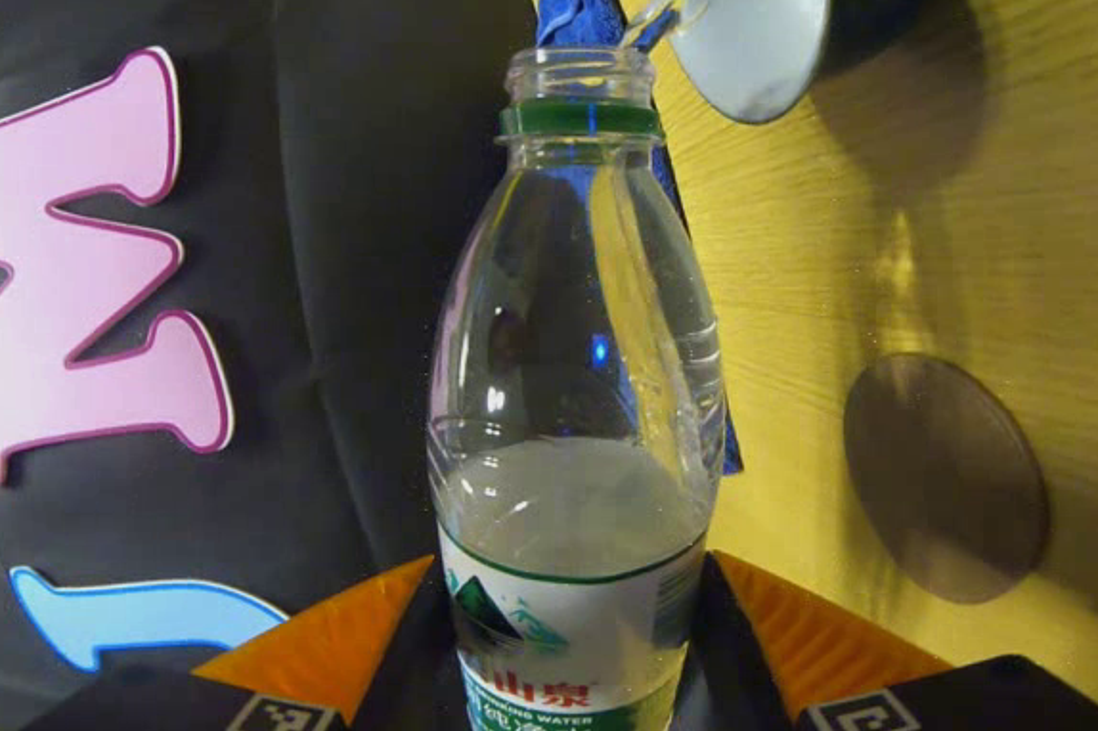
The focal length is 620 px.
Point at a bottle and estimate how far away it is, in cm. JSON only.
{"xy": [572, 423], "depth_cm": 9.8}
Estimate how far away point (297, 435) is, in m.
0.456
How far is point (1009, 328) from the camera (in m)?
0.112
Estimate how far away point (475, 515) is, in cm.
10.3
